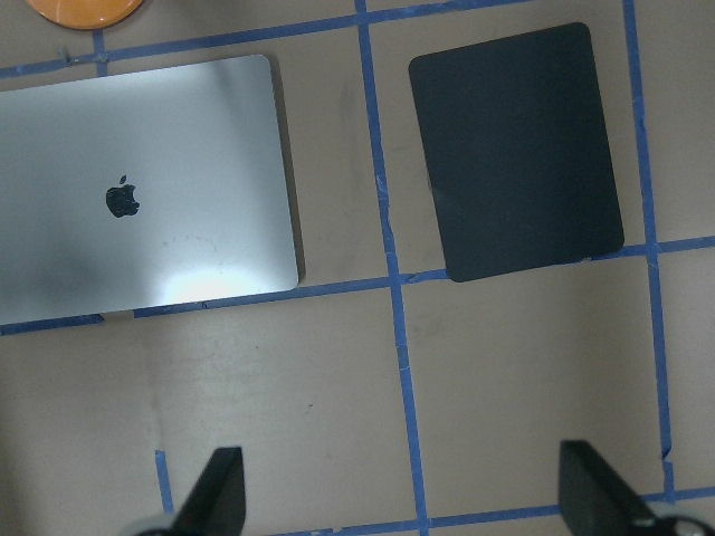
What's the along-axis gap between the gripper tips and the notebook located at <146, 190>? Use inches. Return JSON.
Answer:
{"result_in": 13.0}
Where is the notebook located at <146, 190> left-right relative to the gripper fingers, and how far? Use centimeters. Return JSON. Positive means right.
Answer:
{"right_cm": -21.0}
